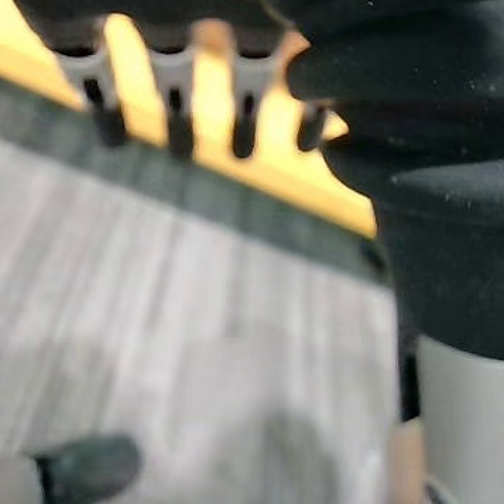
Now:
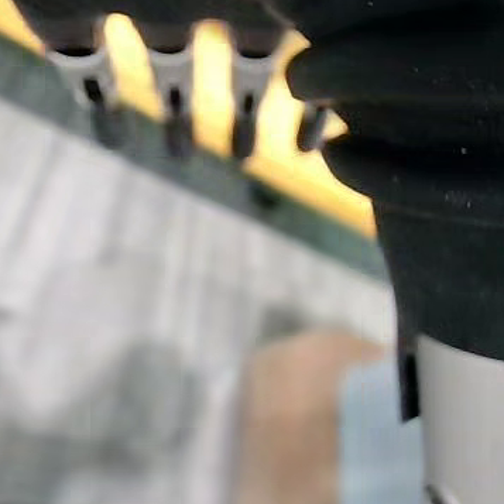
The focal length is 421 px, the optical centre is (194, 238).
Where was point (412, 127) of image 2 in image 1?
on the gripper
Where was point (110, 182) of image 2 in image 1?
[227, 256]
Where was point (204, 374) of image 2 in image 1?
[346, 453]
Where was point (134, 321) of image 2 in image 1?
[268, 395]
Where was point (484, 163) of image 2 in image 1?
on the gripper
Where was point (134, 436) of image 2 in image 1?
out of view
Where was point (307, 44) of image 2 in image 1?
on the gripper
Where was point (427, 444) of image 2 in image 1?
on the gripper
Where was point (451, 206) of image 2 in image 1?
on the gripper
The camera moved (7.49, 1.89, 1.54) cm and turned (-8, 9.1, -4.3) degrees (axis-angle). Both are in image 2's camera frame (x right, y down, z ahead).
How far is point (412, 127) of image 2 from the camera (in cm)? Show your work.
Same point in image 1: it moves with the camera, so can't triangulate
Depth ≈ 5.1 cm
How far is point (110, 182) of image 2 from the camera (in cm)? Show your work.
Same point in image 1: (227, 256)
Lens distortion: small
Without the rotation = (227, 256) rotated by (8, -9.1, 4.3) degrees = (161, 197)
Shift in x = 161 − 110 = 51 px
Pixels from centre = 161 − 194 = -33 px
Depth = (focal length × move right − pixels from centre × move ahead) ÷ shift = (421 × 7.49 − (-33) × 1.54) ÷ 51 = (3153.29 − (-50.82)) ÷ 51 = 3204.11 ÷ 51 = 62.8 cm
